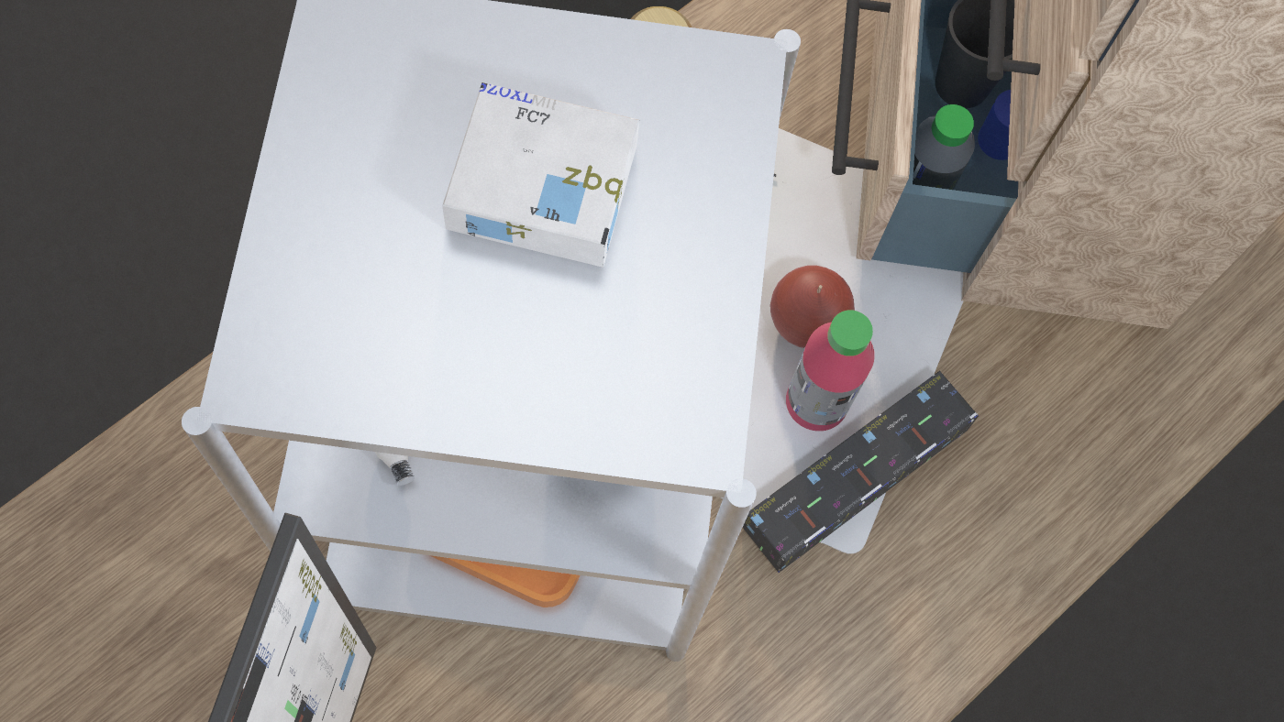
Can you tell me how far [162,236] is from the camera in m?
2.281

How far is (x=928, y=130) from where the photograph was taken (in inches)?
47.71

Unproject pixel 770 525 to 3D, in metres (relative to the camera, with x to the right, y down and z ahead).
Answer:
(0.096, 0.123, 1.152)

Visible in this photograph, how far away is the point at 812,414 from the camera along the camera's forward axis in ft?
3.903

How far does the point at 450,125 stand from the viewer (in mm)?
816

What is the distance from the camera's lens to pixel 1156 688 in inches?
83.53

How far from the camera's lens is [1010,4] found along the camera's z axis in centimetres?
125.2

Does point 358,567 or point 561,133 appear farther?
point 358,567

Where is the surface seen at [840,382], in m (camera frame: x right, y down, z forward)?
(0.144, 0.016, 1.120)

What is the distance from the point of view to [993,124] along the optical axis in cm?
126.5

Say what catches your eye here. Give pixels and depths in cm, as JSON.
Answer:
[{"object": "box", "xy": [858, 471], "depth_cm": 117.1}]

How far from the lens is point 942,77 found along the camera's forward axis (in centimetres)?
129.4

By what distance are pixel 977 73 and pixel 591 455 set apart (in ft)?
2.104

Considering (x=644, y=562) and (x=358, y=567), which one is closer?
(x=644, y=562)

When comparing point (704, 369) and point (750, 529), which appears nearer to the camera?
point (704, 369)

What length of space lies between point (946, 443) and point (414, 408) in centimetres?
56.6

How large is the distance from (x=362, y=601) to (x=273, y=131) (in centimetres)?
44.6

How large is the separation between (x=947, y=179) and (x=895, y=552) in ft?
0.987
